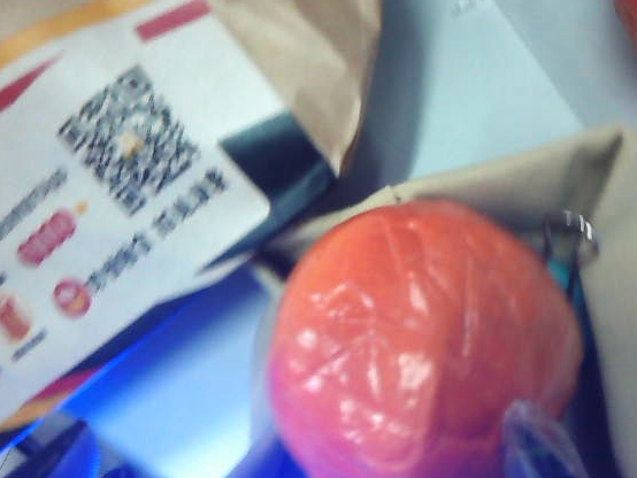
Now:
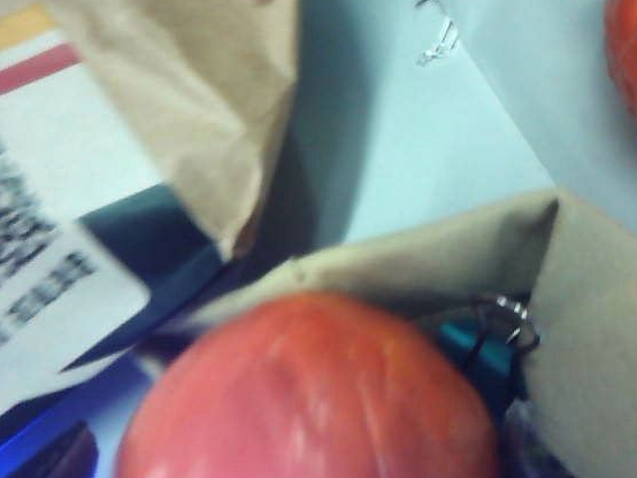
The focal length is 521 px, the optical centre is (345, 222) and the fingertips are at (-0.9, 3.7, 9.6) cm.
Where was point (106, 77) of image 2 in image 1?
[233, 25]
